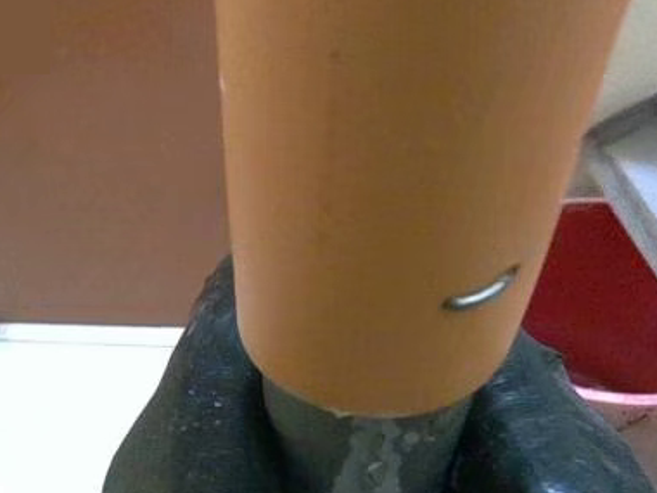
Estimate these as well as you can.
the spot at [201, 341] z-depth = 7 centimeters.
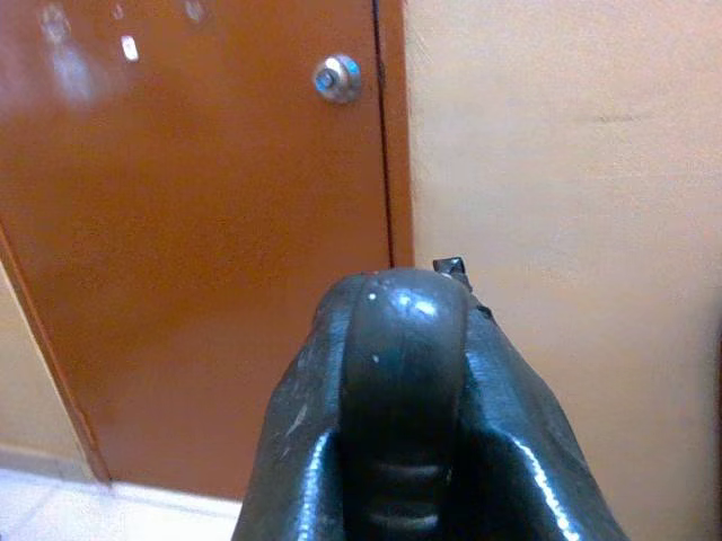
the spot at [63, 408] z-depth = 104 centimeters.
